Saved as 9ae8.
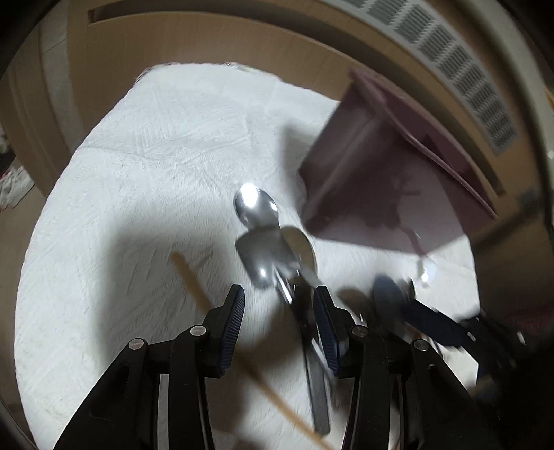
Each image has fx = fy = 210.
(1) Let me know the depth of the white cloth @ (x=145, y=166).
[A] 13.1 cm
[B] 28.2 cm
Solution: [A]
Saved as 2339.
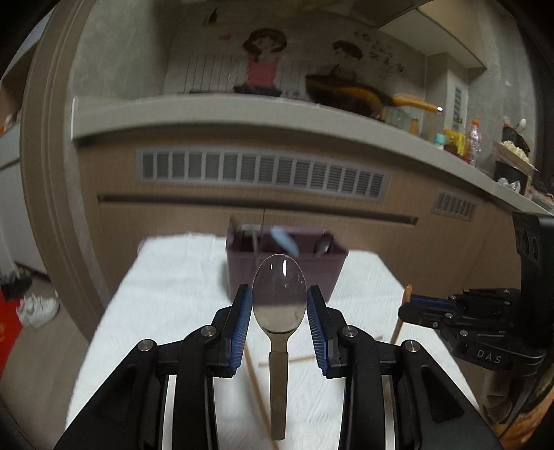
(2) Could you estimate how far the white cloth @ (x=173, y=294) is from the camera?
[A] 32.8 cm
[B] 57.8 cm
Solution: [A]
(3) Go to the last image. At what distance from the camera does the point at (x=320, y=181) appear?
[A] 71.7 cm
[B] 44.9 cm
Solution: [B]
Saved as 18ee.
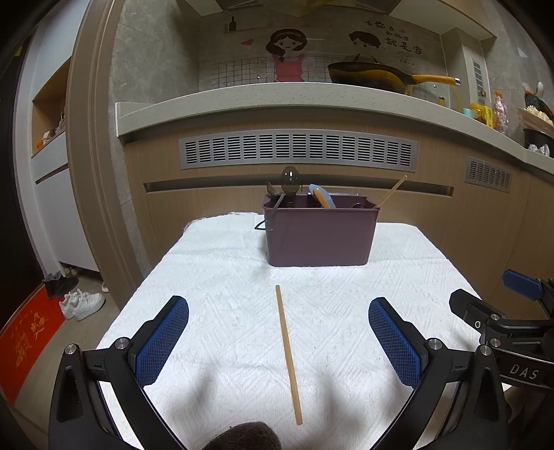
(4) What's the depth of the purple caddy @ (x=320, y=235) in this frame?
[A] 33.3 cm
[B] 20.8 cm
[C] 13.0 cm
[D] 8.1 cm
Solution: [A]
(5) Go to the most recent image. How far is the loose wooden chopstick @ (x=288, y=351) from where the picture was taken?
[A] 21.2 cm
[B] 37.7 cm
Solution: [A]
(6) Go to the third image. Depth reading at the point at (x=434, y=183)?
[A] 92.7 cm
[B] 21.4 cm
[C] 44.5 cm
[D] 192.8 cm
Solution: [C]
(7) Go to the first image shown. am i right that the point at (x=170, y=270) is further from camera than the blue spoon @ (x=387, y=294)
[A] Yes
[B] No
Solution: [B]
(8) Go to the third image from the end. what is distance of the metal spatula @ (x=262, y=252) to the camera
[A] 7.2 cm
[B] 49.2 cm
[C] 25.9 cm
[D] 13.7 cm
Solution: [D]
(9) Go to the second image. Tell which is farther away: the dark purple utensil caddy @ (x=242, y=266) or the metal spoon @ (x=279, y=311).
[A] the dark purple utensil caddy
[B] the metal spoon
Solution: [A]
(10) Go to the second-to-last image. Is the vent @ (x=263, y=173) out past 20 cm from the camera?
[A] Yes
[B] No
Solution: [A]
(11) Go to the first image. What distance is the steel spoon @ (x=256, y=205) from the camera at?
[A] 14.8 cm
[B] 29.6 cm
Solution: [A]
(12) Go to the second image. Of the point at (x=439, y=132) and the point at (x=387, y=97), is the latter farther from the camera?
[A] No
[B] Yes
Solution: [A]
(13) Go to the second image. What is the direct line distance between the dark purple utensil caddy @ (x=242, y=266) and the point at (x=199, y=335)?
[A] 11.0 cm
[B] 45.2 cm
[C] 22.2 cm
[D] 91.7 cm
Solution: [C]
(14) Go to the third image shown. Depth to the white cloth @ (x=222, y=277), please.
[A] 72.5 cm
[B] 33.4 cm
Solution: [B]
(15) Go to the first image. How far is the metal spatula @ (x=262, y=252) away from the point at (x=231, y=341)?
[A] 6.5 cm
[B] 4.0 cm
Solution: [A]
